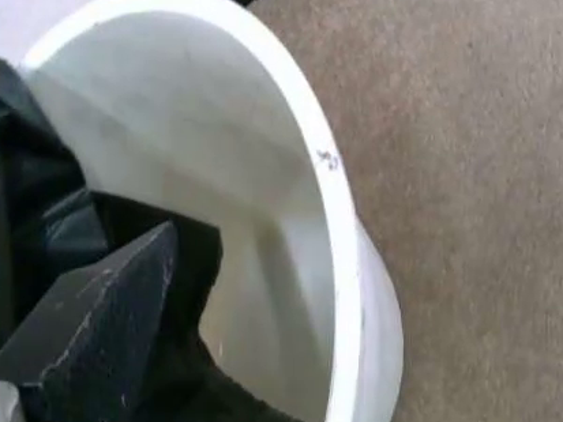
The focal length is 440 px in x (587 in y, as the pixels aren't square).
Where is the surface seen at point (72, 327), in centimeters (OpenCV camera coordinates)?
(-3.6, 1.5, 8.0)

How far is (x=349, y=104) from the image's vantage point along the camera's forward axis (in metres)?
0.48

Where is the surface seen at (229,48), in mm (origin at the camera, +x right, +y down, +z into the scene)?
(-25, -59, 219)

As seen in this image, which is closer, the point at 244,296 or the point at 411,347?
the point at 411,347

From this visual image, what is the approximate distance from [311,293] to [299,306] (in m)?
0.02

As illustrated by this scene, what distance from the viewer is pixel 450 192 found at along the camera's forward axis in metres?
0.41

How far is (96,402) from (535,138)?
0.41m

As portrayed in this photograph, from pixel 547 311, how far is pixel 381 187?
0.17m

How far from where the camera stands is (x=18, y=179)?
0.25 metres

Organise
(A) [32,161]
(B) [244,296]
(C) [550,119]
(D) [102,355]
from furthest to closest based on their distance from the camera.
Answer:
(B) [244,296], (C) [550,119], (A) [32,161], (D) [102,355]

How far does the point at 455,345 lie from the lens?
382 millimetres

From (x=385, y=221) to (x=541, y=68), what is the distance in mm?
182

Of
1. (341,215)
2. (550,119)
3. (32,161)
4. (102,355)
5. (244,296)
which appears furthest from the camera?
(244,296)

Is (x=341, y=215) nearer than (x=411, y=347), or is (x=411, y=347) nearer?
(x=341, y=215)

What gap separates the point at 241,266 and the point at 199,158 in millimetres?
167

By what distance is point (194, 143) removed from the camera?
33.2cm

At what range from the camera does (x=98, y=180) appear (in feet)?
1.00

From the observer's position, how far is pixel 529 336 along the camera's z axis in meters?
0.36

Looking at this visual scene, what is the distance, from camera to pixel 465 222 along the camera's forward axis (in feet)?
1.31

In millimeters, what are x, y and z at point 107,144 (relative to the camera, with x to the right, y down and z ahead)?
(-114, -32, 301)

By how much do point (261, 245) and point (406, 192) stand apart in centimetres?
16.4

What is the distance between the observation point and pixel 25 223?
257mm

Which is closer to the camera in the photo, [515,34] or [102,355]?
[102,355]
